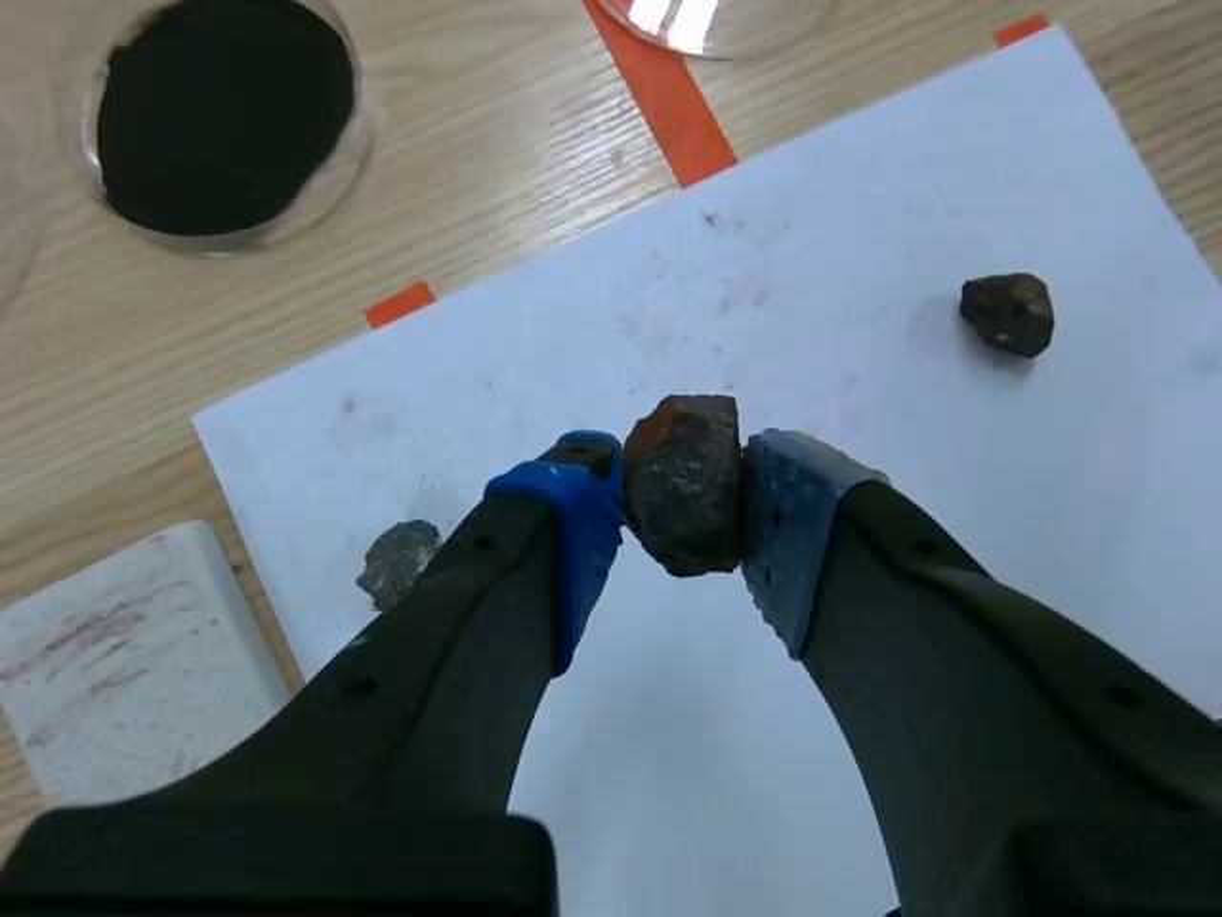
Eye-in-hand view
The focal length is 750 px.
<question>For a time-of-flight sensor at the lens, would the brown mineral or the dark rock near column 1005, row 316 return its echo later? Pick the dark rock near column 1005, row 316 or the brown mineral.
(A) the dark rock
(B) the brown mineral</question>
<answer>A</answer>
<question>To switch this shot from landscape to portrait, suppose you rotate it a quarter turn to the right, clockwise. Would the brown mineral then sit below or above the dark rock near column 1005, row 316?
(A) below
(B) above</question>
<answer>B</answer>
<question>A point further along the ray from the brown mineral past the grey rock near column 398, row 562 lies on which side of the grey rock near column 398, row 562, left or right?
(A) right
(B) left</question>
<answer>B</answer>
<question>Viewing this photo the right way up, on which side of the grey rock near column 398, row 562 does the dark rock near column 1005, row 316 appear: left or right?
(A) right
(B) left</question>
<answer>A</answer>
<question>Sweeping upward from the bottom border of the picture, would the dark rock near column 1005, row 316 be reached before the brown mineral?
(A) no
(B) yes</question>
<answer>A</answer>
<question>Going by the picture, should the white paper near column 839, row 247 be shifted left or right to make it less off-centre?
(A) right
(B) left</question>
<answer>B</answer>
